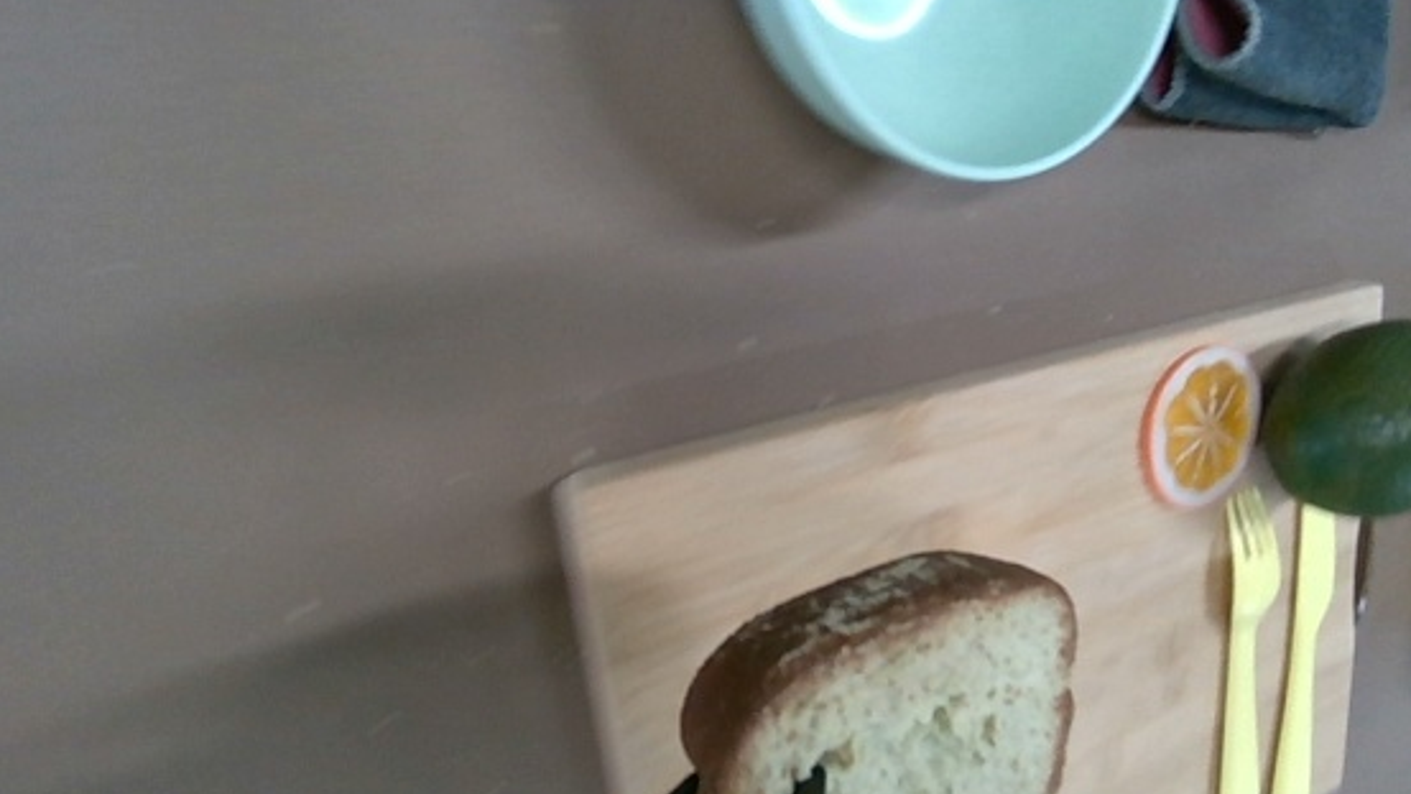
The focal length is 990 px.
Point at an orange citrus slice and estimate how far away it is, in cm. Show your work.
Location: (1200, 422)
Opposite edges: (1183, 507), (1215, 345)
Apparent size = √((1215 − 1183)² + (507 − 345)²) = 165 px
Real size ≈ 5.8 cm
Distance from the camera = focal length × real size ÷ apparent size = 990 × 5.8 ÷ 165 = 34.8 cm
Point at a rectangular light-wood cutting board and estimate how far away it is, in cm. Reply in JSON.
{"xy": [1014, 463], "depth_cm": 31.5}
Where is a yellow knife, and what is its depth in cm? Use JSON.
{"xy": [1312, 545], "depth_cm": 39.9}
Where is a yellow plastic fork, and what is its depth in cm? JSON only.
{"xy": [1256, 562], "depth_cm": 37.2}
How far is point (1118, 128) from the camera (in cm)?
32.4
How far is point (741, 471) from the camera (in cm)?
27.0
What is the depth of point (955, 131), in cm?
25.5
